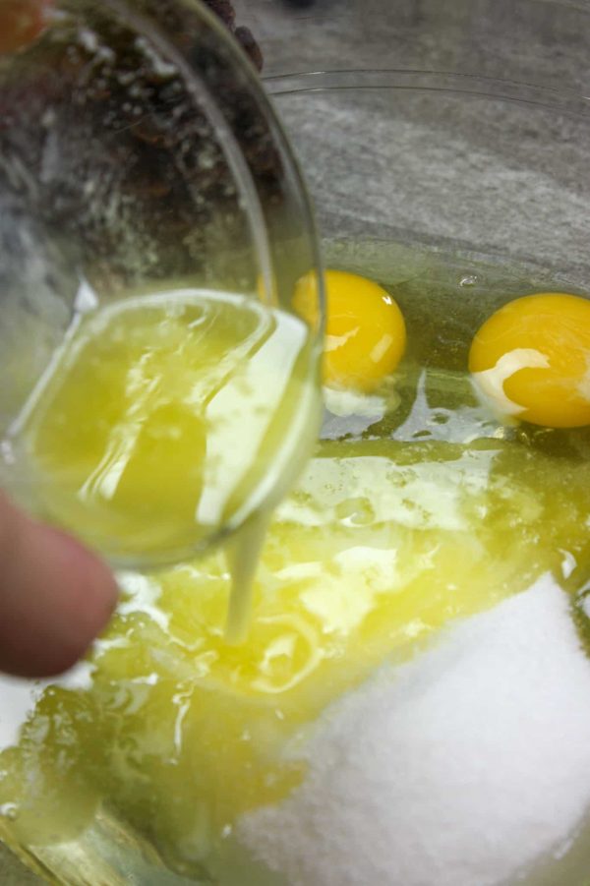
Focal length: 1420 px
Query: Which is further off, the melted butter at pixel (173, 428) or the raw egg at pixel (355, 328)? Reply in plain English.
Result: My answer is the raw egg.
Query: Straight-line distance, the raw egg at pixel (355, 328) to the melted butter at pixel (173, 428) (meters)? Reply in plain English.
Result: They're about 0.13m apart.
Query: The spot at pixel (191, 645) is how far from the camera (meters)? Reply in plain English.
Result: The spot at pixel (191, 645) sits about 0.40m away.
Query: Estimate, in the real 3D scene, the distance from the spot at pixel (191, 645) to the spot at pixel (494, 564). Report lengths in meters. Reply in plain English.
Result: Straight line: 0.09m.
Query: What's the range from the camera to the spot at pixel (211, 142) (meters)? Reply in plain English.
Result: It's roughly 0.35m from the lens.
Query: Guess how far the spot at pixel (553, 413) is from the lens. Report lengths in meters. Reply in plain English.
Result: 0.43m, roughly.
Query: What's the camera's distance to the spot at pixel (494, 564) (meters)? Reply in plain English.
Result: Somewhere near 0.41m.
